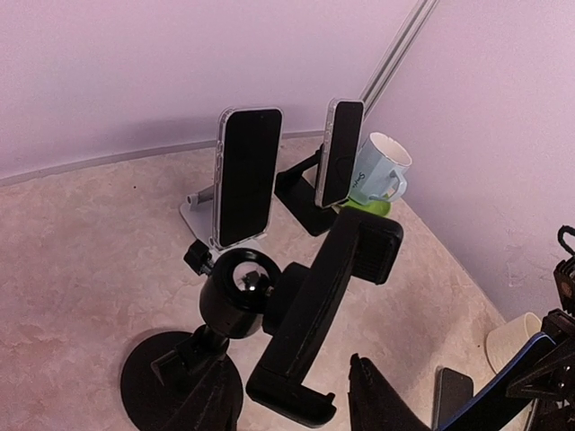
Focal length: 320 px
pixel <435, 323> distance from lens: 43 cm
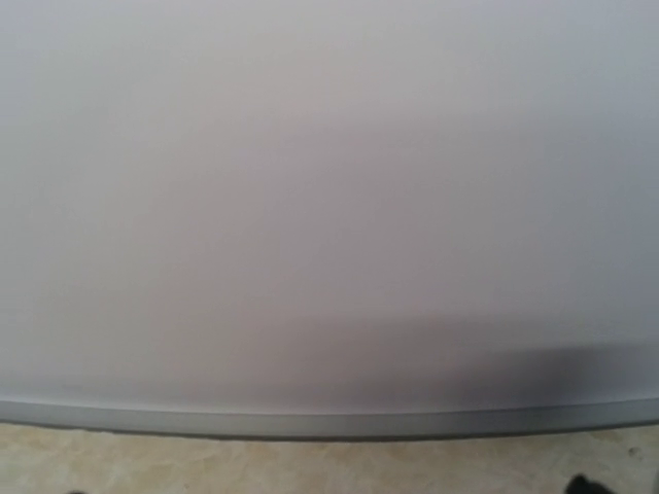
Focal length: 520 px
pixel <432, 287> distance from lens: 32 cm
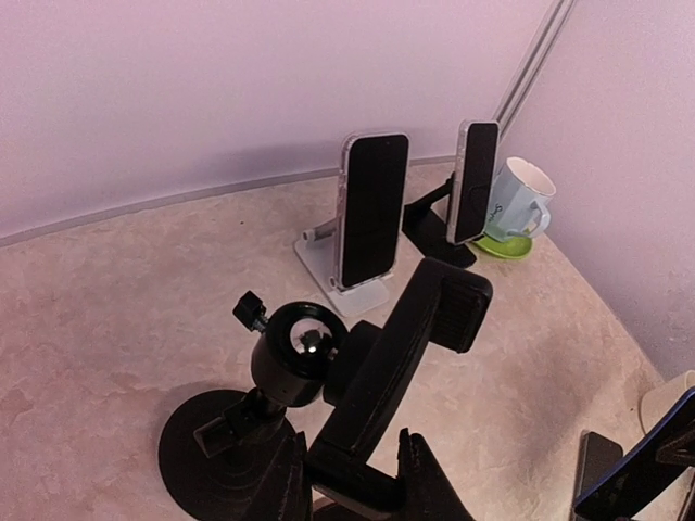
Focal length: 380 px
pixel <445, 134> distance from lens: 67 cm
